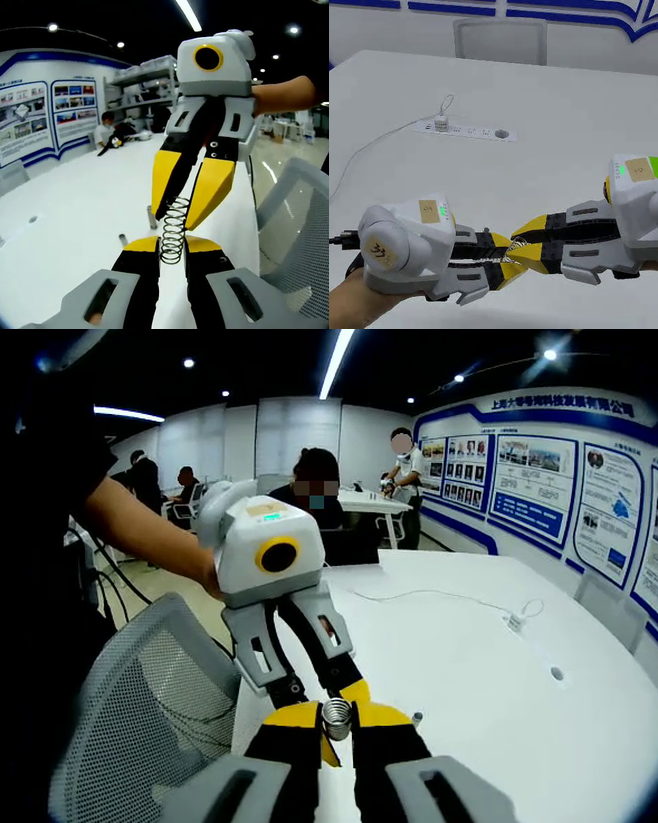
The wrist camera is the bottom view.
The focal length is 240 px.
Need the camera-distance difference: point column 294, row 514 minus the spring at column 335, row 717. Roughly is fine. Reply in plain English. Point column 294, row 514 is farther from the camera than the spring at column 335, row 717 by 30 mm.
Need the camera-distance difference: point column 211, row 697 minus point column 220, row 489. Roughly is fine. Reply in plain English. Point column 211, row 697 is farther from the camera than point column 220, row 489 by 138 mm.
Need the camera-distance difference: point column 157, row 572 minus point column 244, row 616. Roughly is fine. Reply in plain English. Point column 157, row 572 is farther from the camera than point column 244, row 616 by 2325 mm.
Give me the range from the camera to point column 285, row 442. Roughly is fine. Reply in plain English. From the viewpoint of this photo, point column 285, row 442 is 4009 mm away.
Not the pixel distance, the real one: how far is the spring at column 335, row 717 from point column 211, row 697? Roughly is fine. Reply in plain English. Straight-line distance, the spring at column 335, row 717 to point column 211, row 697: 264 mm.
